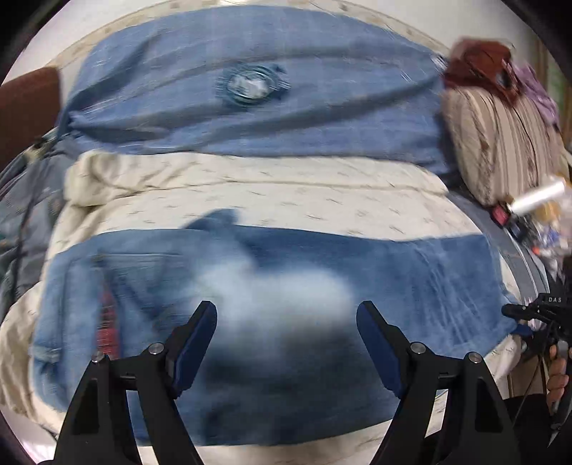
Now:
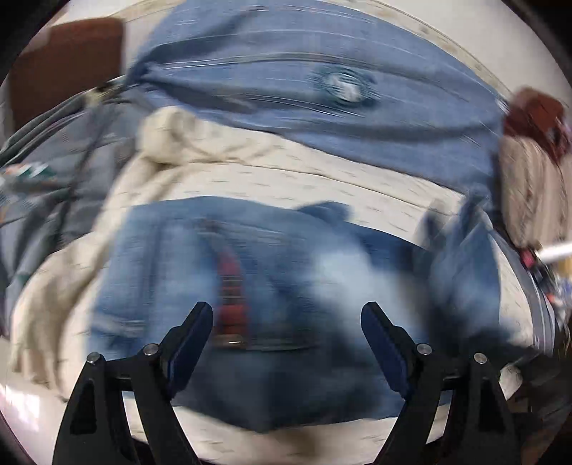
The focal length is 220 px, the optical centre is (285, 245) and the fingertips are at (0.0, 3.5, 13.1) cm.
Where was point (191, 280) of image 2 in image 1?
[84, 312]
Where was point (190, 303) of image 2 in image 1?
[82, 330]
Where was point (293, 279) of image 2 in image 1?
[166, 297]
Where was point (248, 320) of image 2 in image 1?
[120, 341]
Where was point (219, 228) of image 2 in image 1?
[105, 261]
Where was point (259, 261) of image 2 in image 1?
[134, 286]
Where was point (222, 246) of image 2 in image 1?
[102, 277]
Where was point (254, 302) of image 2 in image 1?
[125, 324]
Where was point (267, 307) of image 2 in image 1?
[136, 327]
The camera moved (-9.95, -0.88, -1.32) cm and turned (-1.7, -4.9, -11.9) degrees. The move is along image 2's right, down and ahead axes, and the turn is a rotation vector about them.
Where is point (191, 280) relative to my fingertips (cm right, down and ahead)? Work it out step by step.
In image 1: (84, 312)
Lens distortion: too large to triangulate
Depth by eye ≈ 14.8 cm
Right of the camera ≈ -6.8 cm
Down from the camera ≈ 2.6 cm
From the fingertips = (right, down, depth) - fingertips = (-6.8, 2.6, 14.8) - (0.0, 3.5, 13.1) = (-6.8, -0.9, 1.7) cm
Between the fingers? no
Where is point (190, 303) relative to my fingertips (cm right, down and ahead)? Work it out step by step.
In image 1: (82, 330)
Lens distortion: too large to triangulate
Depth by eye ≈ 13.7 cm
Right of the camera ≈ -6.5 cm
Down from the camera ≈ 4.0 cm
From the fingertips = (right, down, depth) - fingertips = (-6.5, 4.0, 13.7) - (0.0, 3.5, 13.1) = (-6.5, 0.5, 0.6) cm
Between the fingers? no
